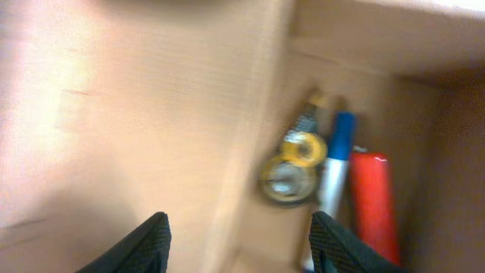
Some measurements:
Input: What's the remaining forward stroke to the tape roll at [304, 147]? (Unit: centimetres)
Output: 10.7
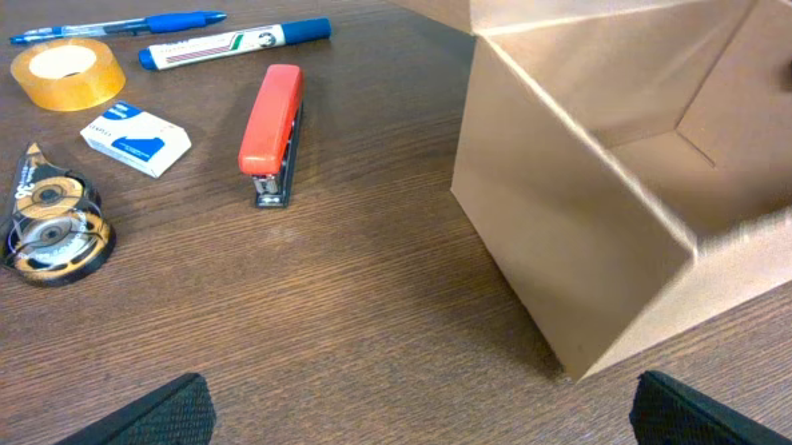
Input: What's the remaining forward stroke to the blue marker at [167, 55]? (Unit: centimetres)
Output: 25.6
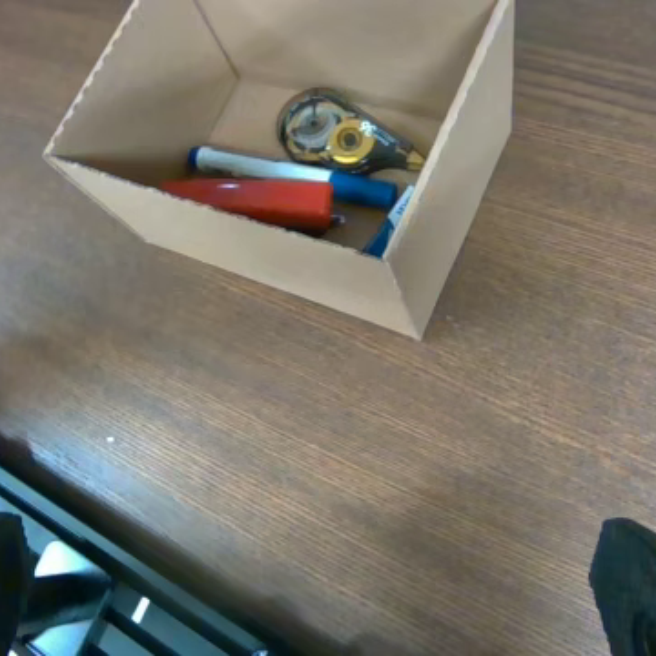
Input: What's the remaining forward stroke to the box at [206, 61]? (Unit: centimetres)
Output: 33.1
